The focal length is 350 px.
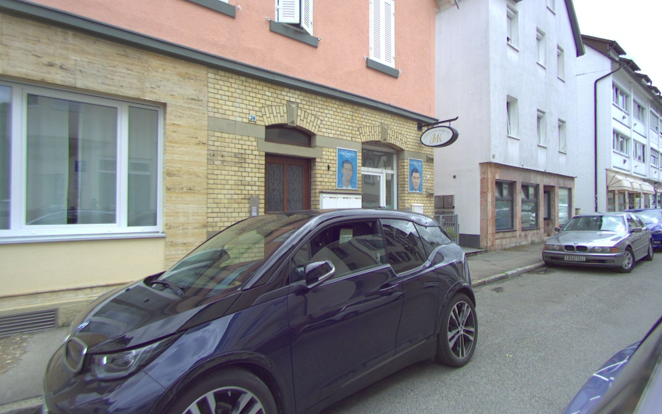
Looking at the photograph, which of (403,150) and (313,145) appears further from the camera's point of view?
(403,150)

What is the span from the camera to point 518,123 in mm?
13019

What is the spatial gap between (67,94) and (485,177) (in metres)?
11.3

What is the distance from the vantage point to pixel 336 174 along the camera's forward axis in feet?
24.8

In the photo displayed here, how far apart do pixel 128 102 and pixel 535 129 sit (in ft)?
46.3

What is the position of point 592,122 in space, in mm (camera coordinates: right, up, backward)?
(15499, 4813, -20814)

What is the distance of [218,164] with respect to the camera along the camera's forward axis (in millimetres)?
5915

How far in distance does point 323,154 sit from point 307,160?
37 centimetres

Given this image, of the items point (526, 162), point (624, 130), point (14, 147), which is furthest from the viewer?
point (624, 130)

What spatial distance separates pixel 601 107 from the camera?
805 inches

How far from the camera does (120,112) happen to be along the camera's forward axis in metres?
5.18

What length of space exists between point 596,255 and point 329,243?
7.54 metres

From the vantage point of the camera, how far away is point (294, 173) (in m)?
7.30

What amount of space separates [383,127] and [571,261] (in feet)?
18.8

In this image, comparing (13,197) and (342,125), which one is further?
(342,125)

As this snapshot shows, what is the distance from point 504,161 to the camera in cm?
1209

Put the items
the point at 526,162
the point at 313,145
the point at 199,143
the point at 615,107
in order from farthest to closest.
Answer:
1. the point at 615,107
2. the point at 526,162
3. the point at 313,145
4. the point at 199,143

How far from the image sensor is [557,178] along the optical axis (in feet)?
51.0

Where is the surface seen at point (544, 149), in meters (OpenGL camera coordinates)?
(8.77, 2.26, -14.36)

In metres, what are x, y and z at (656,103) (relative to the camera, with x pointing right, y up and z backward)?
(25.27, 7.71, -27.32)

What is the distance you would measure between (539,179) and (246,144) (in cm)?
1282

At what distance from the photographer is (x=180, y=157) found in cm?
552

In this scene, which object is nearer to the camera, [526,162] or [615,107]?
[526,162]
